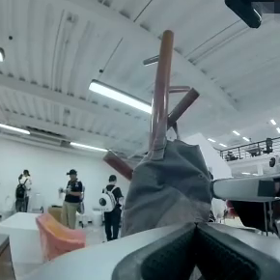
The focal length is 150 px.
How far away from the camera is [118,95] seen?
7.094 feet

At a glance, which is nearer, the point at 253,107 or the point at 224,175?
the point at 253,107

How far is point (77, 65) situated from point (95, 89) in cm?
52.3

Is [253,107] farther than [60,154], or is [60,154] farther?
[60,154]

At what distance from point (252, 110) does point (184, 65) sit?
59.59 inches

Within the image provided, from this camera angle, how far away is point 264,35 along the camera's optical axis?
3.402 feet

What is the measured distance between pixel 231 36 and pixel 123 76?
1.622m

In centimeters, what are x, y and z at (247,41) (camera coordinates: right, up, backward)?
(113.1, 121.8, -119.6)

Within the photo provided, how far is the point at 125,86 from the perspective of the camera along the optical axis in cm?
250.5

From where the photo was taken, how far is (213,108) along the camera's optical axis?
262.5cm

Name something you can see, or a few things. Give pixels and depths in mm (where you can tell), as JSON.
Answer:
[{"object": "cap", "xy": [166, 189]}, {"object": "coat rack", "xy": [163, 89], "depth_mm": 302}]

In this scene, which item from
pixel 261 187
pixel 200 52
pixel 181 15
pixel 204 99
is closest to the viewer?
pixel 261 187

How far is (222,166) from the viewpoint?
5.309 m

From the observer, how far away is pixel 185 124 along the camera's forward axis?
11.448 feet

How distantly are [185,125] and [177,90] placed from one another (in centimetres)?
331.8

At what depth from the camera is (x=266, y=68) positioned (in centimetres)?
140.9

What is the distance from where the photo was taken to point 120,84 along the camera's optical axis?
246.4 centimetres

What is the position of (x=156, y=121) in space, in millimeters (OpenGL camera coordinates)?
(29, 36, -282)
